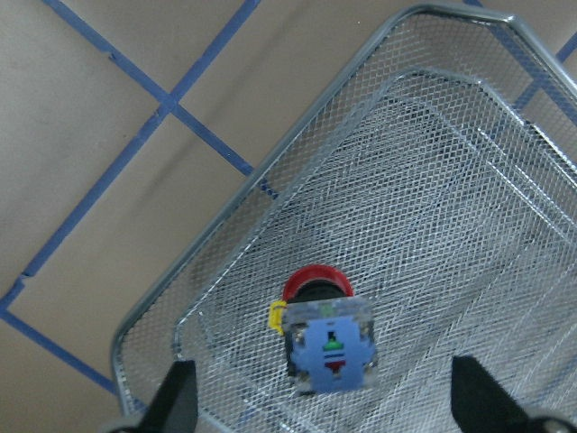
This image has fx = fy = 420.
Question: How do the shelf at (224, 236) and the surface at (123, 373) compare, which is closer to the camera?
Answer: the surface at (123, 373)

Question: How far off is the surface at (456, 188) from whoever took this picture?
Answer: approximately 0.368 meters

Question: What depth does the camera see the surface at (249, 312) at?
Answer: approximately 0.373 meters

